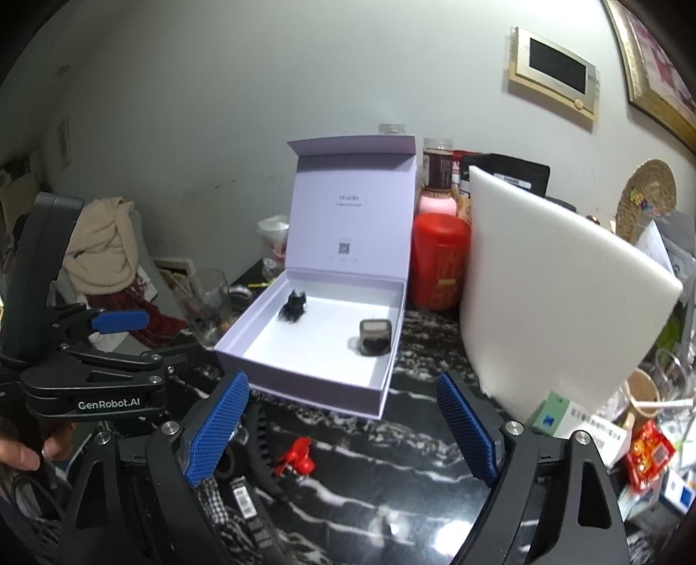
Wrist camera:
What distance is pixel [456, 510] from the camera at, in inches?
approx. 7.3 in
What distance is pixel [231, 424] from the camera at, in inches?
approx. 3.5 in
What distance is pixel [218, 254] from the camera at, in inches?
approx. 34.4 in
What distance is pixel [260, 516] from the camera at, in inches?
approx. 6.9 in
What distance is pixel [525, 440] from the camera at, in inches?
approx. 2.4 in
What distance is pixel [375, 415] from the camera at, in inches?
approx. 11.6 in
